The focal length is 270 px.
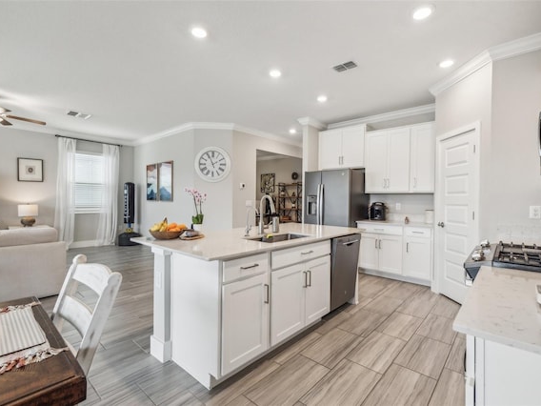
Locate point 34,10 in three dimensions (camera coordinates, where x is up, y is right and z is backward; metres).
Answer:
(1.49, -1.83, -2.15)

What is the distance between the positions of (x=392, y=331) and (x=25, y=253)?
13.2 feet

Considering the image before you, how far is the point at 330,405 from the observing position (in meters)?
1.62

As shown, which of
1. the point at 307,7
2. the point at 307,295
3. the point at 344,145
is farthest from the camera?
the point at 344,145

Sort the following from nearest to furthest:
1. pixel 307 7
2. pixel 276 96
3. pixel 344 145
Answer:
pixel 307 7, pixel 276 96, pixel 344 145

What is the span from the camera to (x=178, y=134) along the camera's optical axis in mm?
5751

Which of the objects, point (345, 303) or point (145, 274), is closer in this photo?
point (345, 303)

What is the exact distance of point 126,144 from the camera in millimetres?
7083

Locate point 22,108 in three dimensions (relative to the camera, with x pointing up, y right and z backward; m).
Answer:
(1.54, -4.04, -4.51)

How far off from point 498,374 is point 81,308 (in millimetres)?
1556

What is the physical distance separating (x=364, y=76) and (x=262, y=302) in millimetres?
2773

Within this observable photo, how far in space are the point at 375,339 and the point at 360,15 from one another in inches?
106

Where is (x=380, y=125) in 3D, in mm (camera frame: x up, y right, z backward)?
(1339, 1901, -4643)

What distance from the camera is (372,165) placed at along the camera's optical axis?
4.41 m

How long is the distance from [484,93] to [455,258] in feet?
5.97

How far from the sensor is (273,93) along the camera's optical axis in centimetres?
374

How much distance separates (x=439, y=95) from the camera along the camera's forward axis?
342 centimetres

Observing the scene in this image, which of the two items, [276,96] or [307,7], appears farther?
[276,96]

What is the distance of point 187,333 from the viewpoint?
6.34ft

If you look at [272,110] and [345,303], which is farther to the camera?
[272,110]

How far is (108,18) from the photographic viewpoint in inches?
87.7

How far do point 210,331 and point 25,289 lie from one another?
9.14ft

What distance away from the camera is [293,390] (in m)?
1.75
